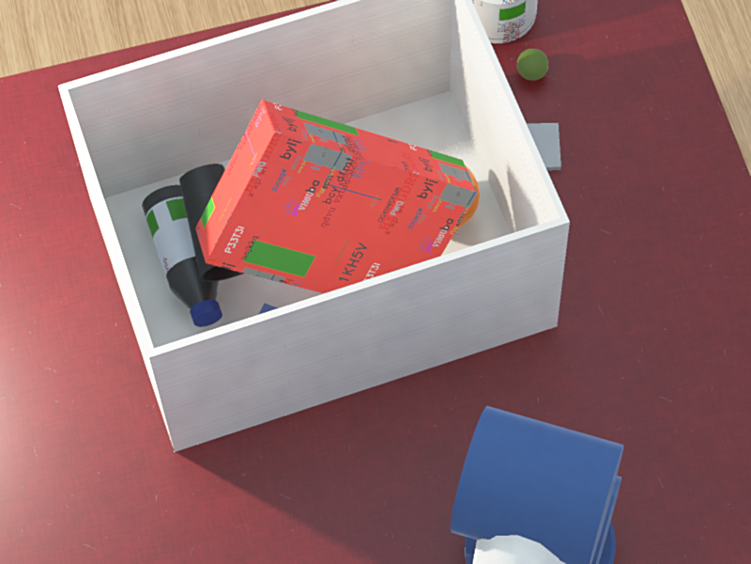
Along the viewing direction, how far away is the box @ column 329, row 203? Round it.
about 7 ft

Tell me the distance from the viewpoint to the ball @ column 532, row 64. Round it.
about 7 ft

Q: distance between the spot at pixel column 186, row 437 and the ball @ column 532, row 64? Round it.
about 2 ft

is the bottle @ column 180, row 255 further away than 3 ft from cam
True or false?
true

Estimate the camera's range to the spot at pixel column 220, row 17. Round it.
about 10 ft

